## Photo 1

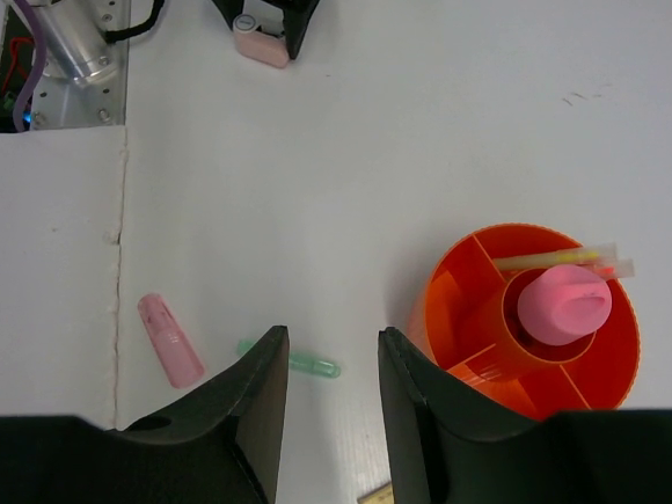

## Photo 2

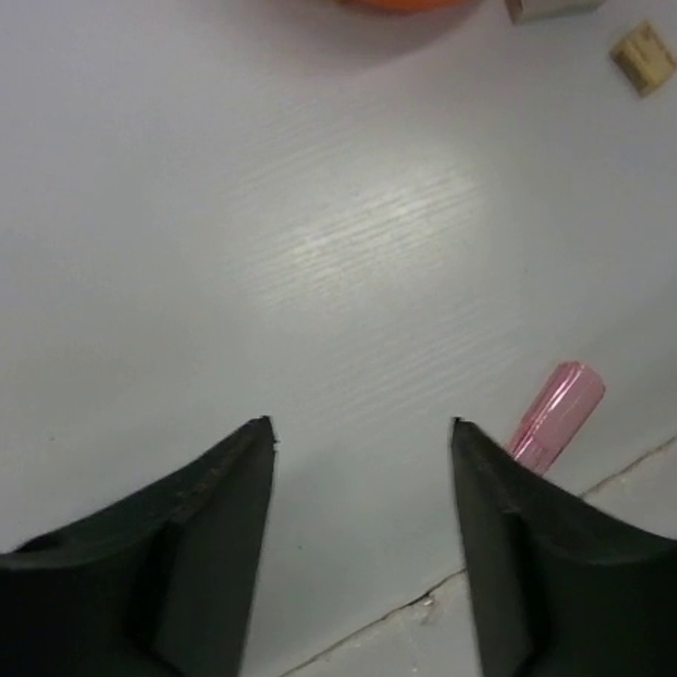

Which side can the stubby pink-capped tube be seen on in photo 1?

left

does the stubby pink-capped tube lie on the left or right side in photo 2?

right

